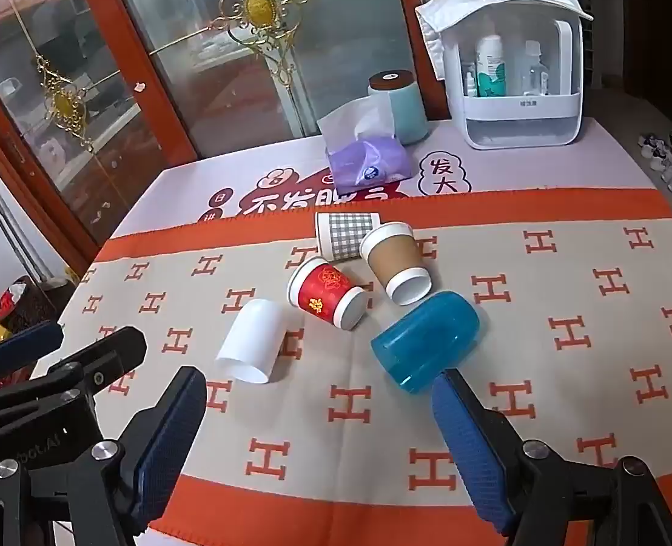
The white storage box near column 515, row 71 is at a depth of 57 cm.
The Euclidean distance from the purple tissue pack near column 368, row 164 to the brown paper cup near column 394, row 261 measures 26 cm.
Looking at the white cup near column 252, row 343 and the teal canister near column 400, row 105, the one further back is the teal canister.
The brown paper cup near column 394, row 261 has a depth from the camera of 46 cm.
